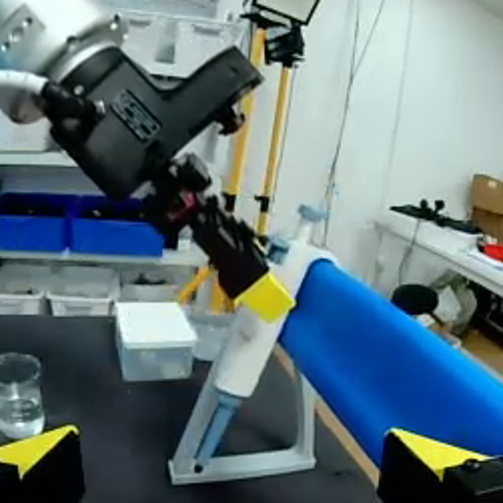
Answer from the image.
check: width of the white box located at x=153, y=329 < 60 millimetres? no
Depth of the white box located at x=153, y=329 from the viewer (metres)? 0.594 metres
